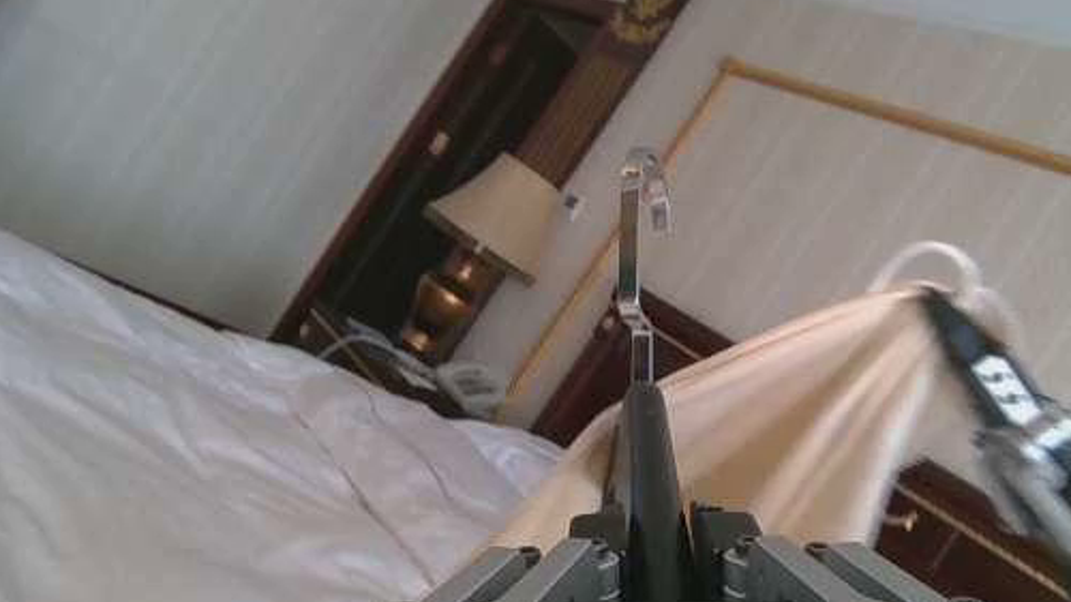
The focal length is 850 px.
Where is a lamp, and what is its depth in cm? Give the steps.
Location: (502, 217)
Edge pixels: (414, 300), (549, 184)
Apparent size = √((549 − 414)² + (300 − 184)²) = 178 px
Actual size ≈ 59.6 cm
Depth = focal length × actual size ÷ apparent size = 850 × 59.6 ÷ 178 = 284.6 cm
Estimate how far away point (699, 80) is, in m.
2.88
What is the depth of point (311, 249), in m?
3.85
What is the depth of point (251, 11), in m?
3.29
